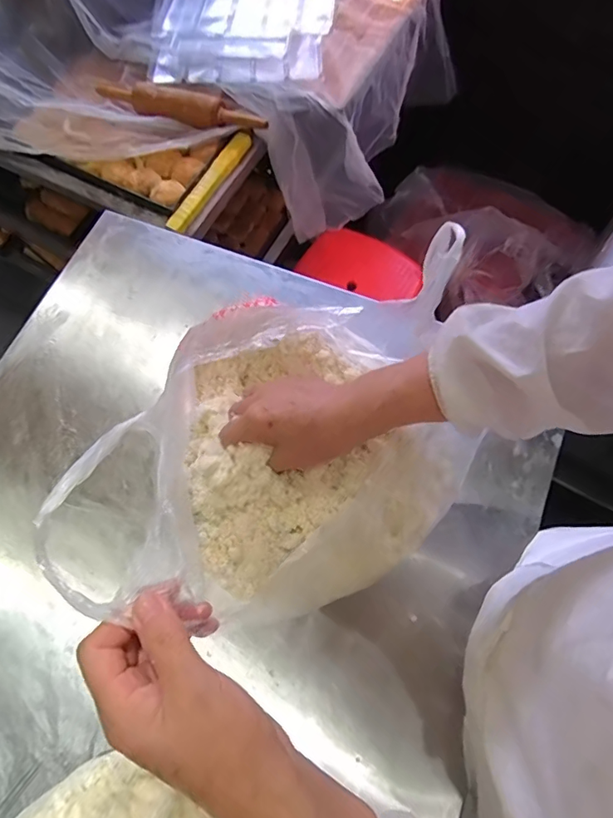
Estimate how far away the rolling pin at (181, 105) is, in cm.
87.7
